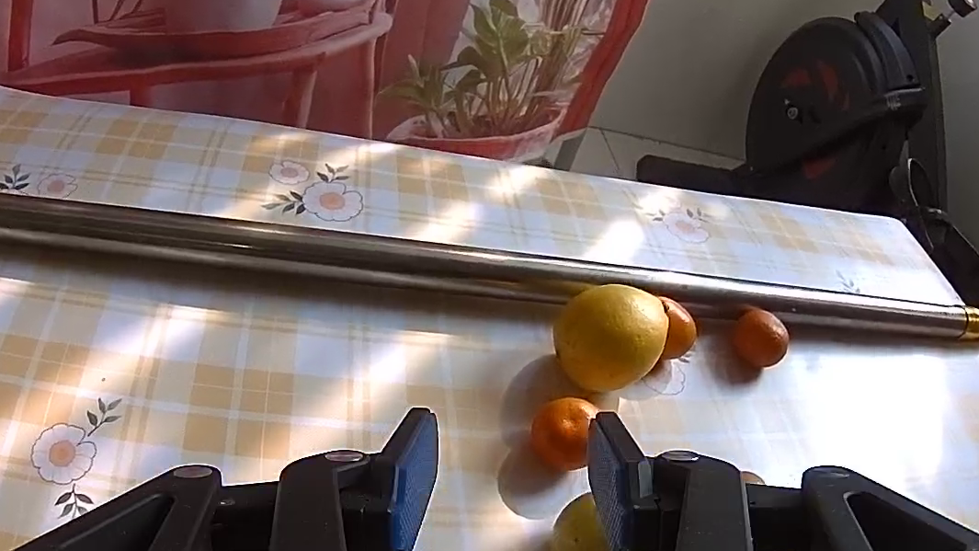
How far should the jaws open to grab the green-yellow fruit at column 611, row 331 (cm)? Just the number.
5.9
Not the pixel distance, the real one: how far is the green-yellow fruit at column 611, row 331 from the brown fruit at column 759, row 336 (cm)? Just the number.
12.7
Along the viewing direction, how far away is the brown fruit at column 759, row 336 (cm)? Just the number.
40.9
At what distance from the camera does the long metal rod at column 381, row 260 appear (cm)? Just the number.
36.4
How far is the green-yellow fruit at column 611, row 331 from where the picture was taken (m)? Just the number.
0.339
